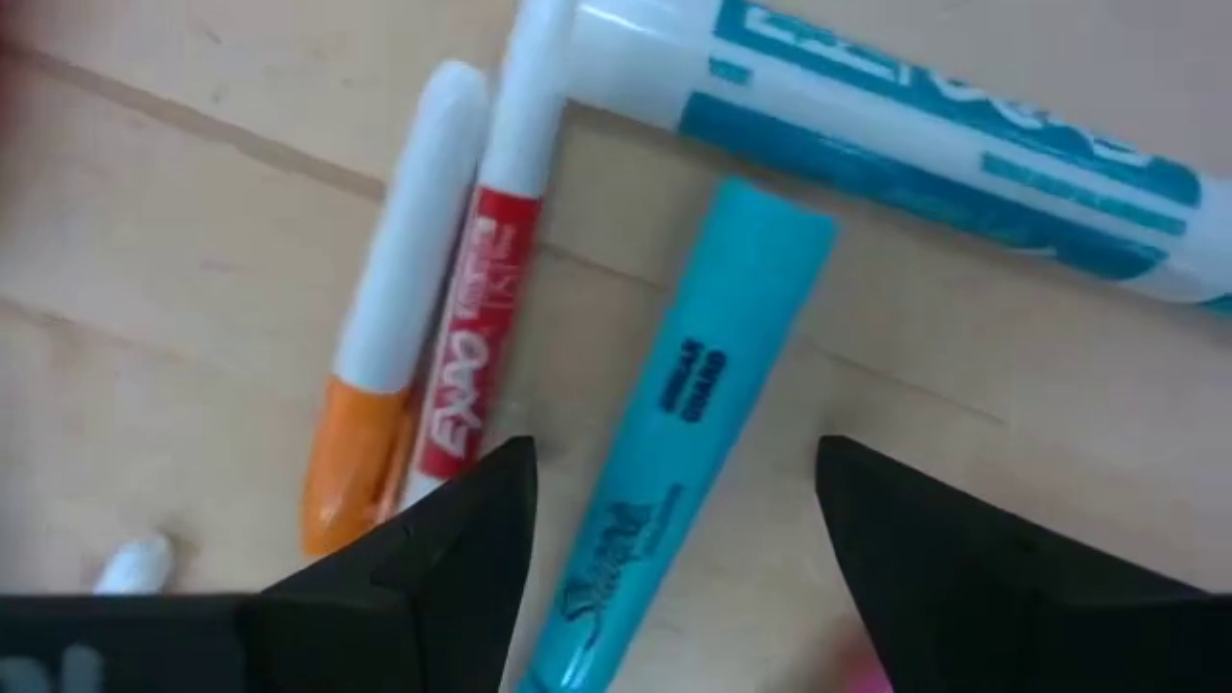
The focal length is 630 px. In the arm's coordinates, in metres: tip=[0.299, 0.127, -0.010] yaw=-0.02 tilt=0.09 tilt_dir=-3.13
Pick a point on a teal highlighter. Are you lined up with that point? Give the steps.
Teal highlighter: pixel (663, 459)
Where the gripper would land: (678, 456)
Error right in the picture ≈ -0.002 m
Error up in the picture ≈ 0.008 m
Picture right, in the arm's axes = (cos(yaw), sin(yaw)) = (cos(-0.02), sin(-0.02)) = (1.000, -0.020)
Picture up, in the arm's axes = (-sin(yaw), cos(yaw)) = (0.020, 1.000)
Move = error right × picture right + error up × picture up = -0.002 × (1.000, -0.020) + 0.008 × (0.020, 1.000) = (-0.002, 0.008) m
New position = tip + move = (0.299, 0.127) + (-0.002, 0.008) = (0.297, 0.135) m
Distance to move = √((-0.002)² + 0.008²) = 0.008 m
Lined up (within 0.02 m)? 0.008 < 0.02, so yes
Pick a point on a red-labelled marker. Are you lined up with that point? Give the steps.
Red-labelled marker: pixel (482, 289)
Where the gripper would land: (678, 456)
Error right in the picture ≈ -0.031 m
Error up in the picture ≈ 0.030 m
Picture right, in the arm's axes = (cos(yaw), sin(yaw)) = (cos(-0.02), sin(-0.02)) = (1.000, -0.020)
Picture up, in the arm's axes = (-sin(yaw), cos(yaw)) = (0.020, 1.000)
Move = error right × picture right + error up × picture up = -0.031 × (1.000, -0.020) + 0.030 × (0.020, 1.000) = (-0.030, 0.031) m
New position = tip + move = (0.299, 0.127) + (-0.030, 0.031) = (0.269, 0.158) m
Distance to move = √((-0.030)² + 0.031²) = 0.043 m
Lined up (within 0.02 m)? 0.043 ≥ 0.02, so no
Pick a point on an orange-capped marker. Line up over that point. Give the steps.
Orange-capped marker: pixel (385, 330)
Where the gripper would land: (678, 456)
Error right in the picture ≈ -0.045 m
Error up in the picture ≈ 0.024 m
Picture right, in the arm's axes = (cos(yaw), sin(yaw)) = (cos(-0.02), sin(-0.02)) = (1.000, -0.020)
Picture up, in the arm's axes = (-sin(yaw), cos(yaw)) = (0.020, 1.000)
Move = error right × picture right + error up × picture up = -0.045 × (1.000, -0.020) + 0.024 × (0.020, 1.000) = (-0.045, 0.025) m
New position = tip + move = (0.299, 0.127) + (-0.045, 0.025) = (0.254, 0.152) m
Distance to move = √((-0.045)² + 0.025²) = 0.051 m
Already lined up (within 0.02 m)? 0.051 ≥ 0.02, so no
